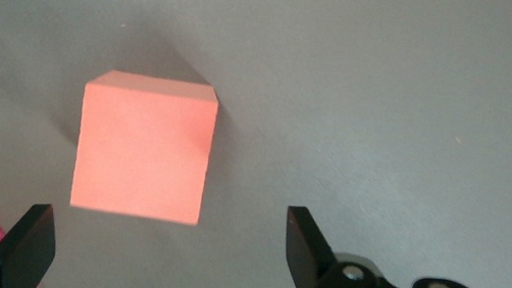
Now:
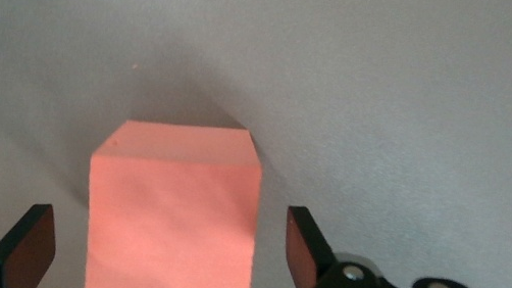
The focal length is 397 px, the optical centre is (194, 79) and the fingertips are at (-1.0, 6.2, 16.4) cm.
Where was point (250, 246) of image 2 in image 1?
[204, 164]
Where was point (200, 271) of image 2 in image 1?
[164, 181]
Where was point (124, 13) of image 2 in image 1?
out of view
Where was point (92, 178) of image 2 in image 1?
[85, 103]
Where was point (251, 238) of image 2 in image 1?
[205, 159]
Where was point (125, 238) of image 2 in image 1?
[107, 153]
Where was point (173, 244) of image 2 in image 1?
[145, 159]
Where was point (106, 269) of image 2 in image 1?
[90, 175]
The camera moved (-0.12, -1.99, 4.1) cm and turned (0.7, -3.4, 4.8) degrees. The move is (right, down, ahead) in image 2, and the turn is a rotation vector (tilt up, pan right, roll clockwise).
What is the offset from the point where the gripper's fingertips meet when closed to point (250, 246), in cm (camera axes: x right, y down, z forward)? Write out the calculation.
In image 1: (204, 164)
Lens distortion: small
With the camera's turn undone = (204, 164) rotated by (-0.7, 3.4, -4.8) degrees = (235, 167)
Parallax in y = 167 − 246 = -79 px
Pixels from centre = 167 − 79 = 88 px
Depth = (focal length × move down − pixels from centre × move ahead) / parallax = (397 × (-1.99) − 88 × 4.1) / (-79) = (-790.03 − 360.8) / (-79) = -1150.83 / (-79) = 14.6 cm
Right of the camera = (x − centre x) × depth / focal length = (250 − 194) × 14.6 / 397 = 2.1 cm
Down from the camera = (y − centre y) × depth / focal length = (246 − 79) × 14.6 / 397 = 6.1 cm
From the fingertips = (right, down, depth) − fingertips = (2.1, 6.1, 14.6) − (-1.0, 6.2, 16.4) = (3.1, -0.1, -1.8) cm
Between the fingers? maybe
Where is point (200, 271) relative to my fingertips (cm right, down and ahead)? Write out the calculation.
In image 1: (164, 181)
Lens distortion: small
With the camera's turn undone = (164, 181) rotated by (-0.7, 3.4, -4.8) degrees = (196, 187)
Parallax in y = 187 − 271 = -84 px
Pixels from centre = 187 − 79 = 108 px
Depth = (focal length × move down − pixels from centre × move ahead) / parallax = (397 × (-1.99) − 108 × 4.1) / (-84) = (-790.03 − 442.8) / (-84) = -1232.83 / (-84) = 14.7 cm
Right of the camera = (x − centre x) × depth / focal length = (200 − 194) × 14.7 / 397 = 0.2 cm
Down from the camera = (y − centre y) × depth / focal length = (271 − 79) × 14.7 / 397 = 7.1 cm
From the fingertips = (right, down, depth) − fingertips = (0.2, 7.1, 14.7) − (-1.0, 6.2, 16.4) = (1.2, 0.9, -1.7) cm
Between the fingers? yes
